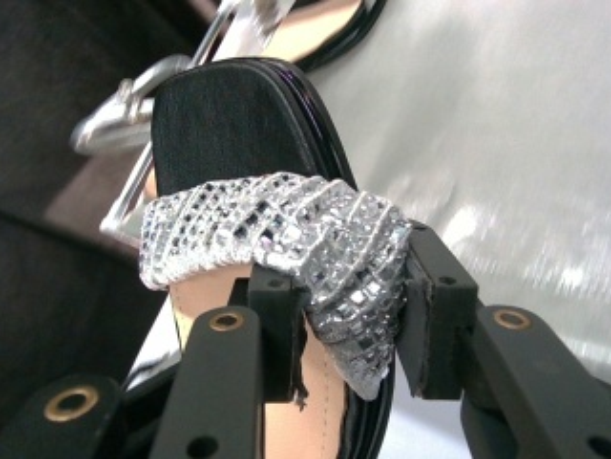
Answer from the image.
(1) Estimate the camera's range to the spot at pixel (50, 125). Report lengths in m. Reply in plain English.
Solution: The distance between the lens and the spot at pixel (50, 125) is 1.103 meters.
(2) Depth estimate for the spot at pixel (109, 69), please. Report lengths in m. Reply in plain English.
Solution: The distance from the camera to the spot at pixel (109, 69) is 1.163 meters.
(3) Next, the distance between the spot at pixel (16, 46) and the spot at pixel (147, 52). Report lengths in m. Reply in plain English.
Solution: The spot at pixel (147, 52) lies at a distance from the spot at pixel (16, 46) of about 0.332 meters.
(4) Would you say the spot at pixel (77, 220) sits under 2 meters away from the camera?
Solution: Yes.
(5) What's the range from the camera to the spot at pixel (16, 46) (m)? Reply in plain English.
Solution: Relative to the camera, the spot at pixel (16, 46) sits at a depth of 1.007 meters.
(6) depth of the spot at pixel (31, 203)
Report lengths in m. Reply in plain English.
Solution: The camera is separated from the spot at pixel (31, 203) by 1.122 meters.
